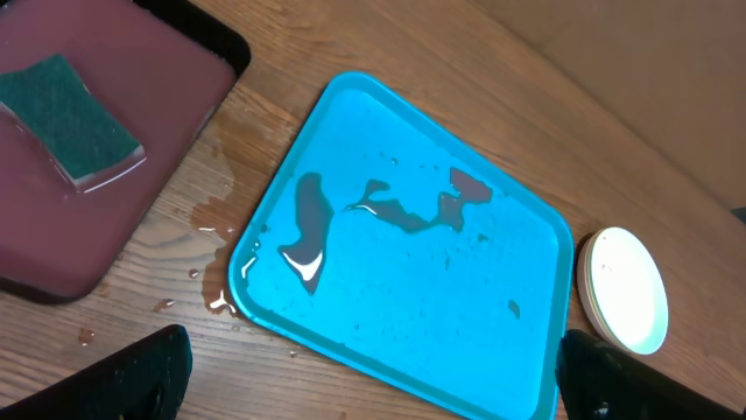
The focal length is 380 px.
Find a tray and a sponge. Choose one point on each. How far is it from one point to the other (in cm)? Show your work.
Tray: pixel (176, 70), depth ≈ 35.4 cm
Sponge: pixel (70, 117), depth ≈ 28.0 cm
Offset across the image ≈ 7.4 cm
Depth offset = 35.4 - 28.0 = 7.4 cm
Straight-line distance = √(offset across the image² + depth offset²) = √(7.4² + 7.4²) = 10.5 cm
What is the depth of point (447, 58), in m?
0.55
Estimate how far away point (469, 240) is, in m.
0.47
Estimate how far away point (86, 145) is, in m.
0.28
